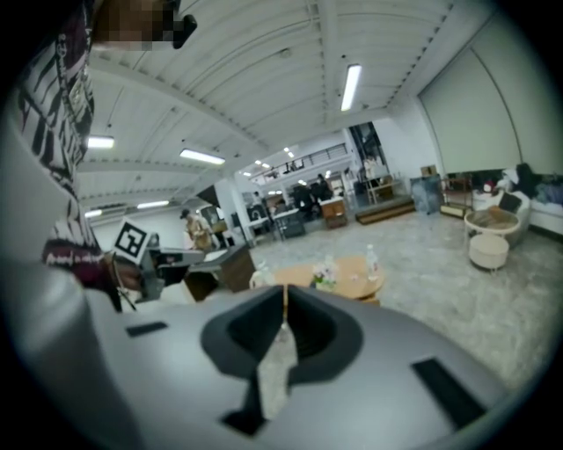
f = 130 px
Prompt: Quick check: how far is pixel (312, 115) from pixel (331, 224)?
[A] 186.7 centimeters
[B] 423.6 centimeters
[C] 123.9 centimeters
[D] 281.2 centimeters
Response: D

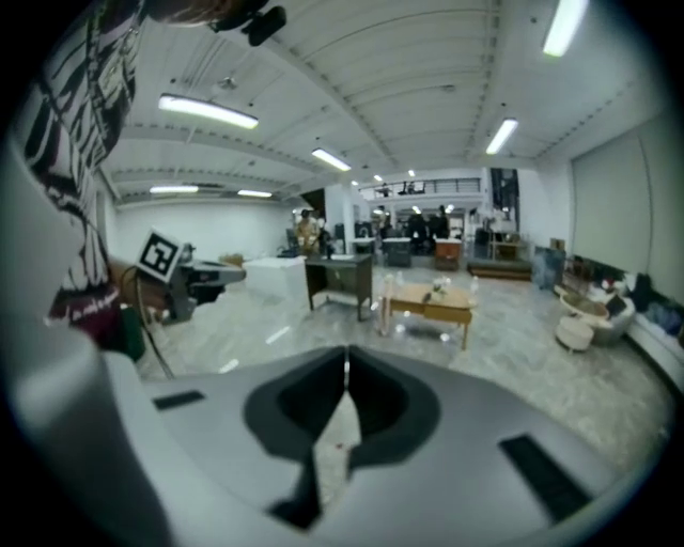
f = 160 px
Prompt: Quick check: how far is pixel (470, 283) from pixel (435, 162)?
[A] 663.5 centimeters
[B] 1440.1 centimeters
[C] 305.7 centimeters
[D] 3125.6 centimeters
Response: C

